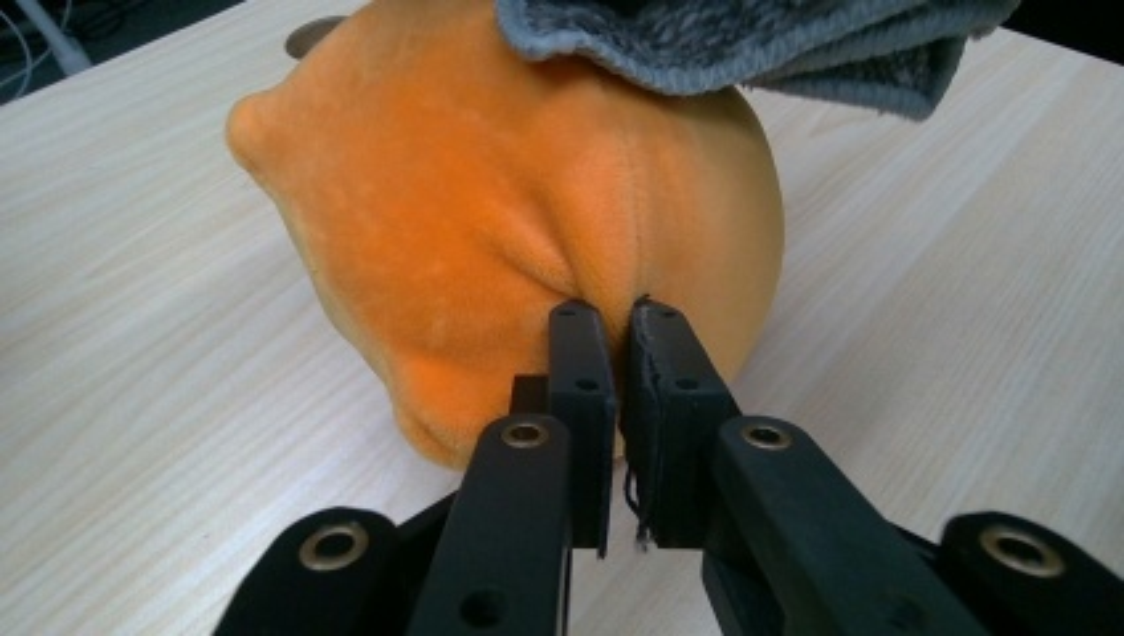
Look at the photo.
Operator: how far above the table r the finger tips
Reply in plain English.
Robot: The drop is 8 cm.
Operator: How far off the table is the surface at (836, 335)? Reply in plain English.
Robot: Its height is 0 cm.
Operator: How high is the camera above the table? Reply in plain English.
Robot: It's 18 cm up.
